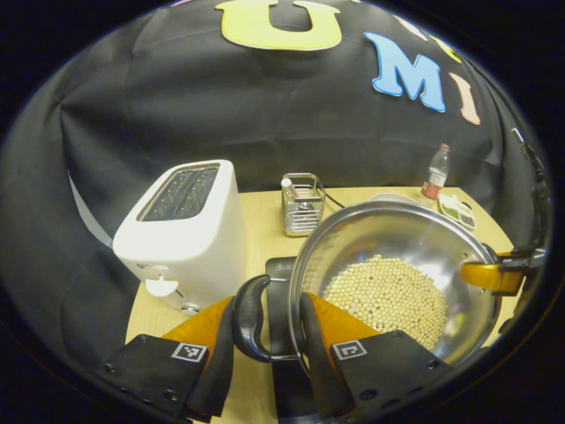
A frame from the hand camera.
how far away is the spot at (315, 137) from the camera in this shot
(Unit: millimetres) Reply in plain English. The distance from the camera to the spot at (315, 137) is 458 mm.
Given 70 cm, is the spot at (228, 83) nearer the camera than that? Yes
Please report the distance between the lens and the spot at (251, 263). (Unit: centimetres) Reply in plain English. The spot at (251, 263) appears at a camera distance of 33.3 cm.
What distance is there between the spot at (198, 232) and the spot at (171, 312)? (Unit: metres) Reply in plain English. The spot at (171, 312) lies at a distance from the spot at (198, 232) of about 0.209 m.
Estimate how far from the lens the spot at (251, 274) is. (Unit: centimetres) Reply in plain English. From the viewpoint of this photo, the spot at (251, 274) is 31.4 cm away.
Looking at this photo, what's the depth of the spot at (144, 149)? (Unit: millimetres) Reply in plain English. Looking through the camera, the spot at (144, 149) is about 354 mm away.
